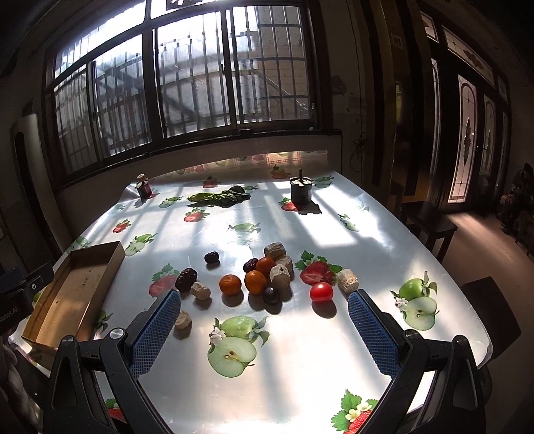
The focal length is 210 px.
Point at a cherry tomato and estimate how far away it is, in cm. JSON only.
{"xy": [321, 291], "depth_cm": 25.3}
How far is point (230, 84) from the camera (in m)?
1.160
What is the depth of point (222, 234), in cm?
43.9
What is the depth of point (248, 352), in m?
0.213
